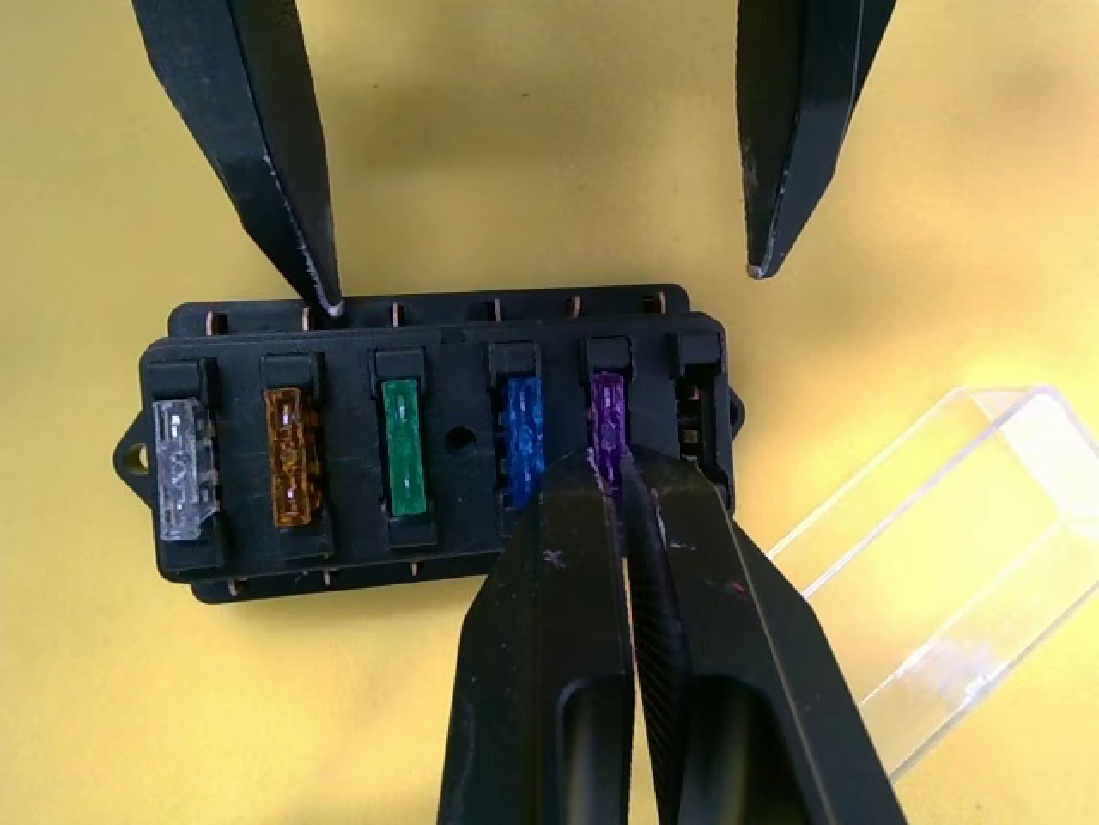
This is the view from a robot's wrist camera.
Which direction, right or left, is a sideways-moving arm going if it passes over the purple fuse located at (608,385) before the red fuse located at (292,416)? -> Left
If an outpainting tool extended the scene outward past the red fuse located at (292,416), away from the purple fuse located at (608,385), which border would grow, right or left? -> Left
